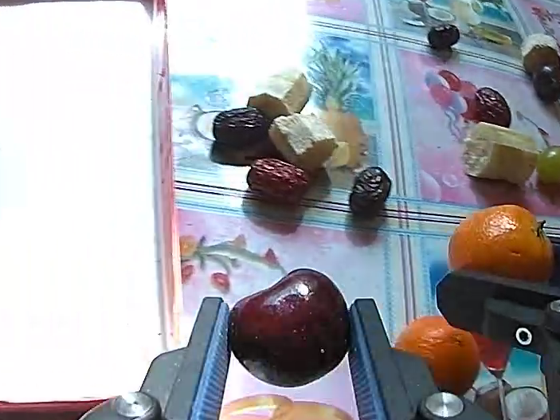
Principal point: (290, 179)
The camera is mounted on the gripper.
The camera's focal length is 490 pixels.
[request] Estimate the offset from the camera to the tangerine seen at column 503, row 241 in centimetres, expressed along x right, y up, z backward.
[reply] (7.0, -1.8, -14.8)
